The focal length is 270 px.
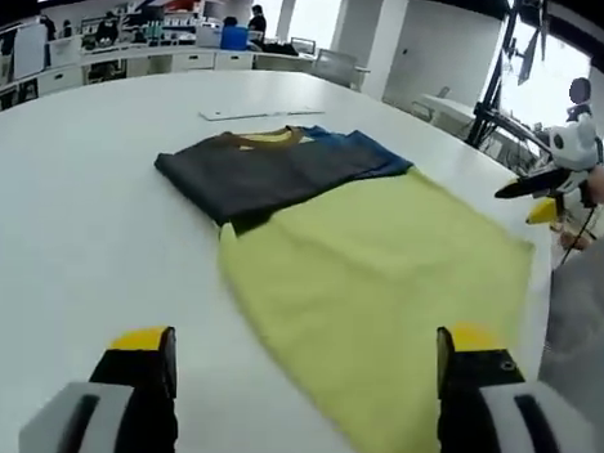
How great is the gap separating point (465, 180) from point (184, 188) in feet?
1.56

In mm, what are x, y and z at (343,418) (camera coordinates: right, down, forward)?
(23, 107, 122)

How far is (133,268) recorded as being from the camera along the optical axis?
0.562ft

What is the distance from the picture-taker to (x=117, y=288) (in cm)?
15.4

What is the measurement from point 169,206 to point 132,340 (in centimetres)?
17.0

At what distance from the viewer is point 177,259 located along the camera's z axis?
188 mm

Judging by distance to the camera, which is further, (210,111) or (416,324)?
(210,111)

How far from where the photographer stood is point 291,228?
239mm

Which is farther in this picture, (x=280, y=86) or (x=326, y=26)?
(x=326, y=26)

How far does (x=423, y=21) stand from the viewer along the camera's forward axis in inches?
142.88

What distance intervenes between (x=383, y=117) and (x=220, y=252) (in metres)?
0.66

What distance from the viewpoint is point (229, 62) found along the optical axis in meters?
2.04

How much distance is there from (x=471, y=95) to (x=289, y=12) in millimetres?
4545

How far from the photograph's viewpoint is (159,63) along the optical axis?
6.416 feet

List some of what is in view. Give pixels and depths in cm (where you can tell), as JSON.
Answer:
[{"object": "white table", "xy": [35, 236]}, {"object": "thin pale flat sheet", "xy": [258, 112], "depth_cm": 50.1}]

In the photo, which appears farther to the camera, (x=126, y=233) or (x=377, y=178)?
(x=377, y=178)

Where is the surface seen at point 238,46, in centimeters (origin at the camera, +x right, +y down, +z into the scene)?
(-60.9, -170.9, 213.7)

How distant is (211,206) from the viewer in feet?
0.75
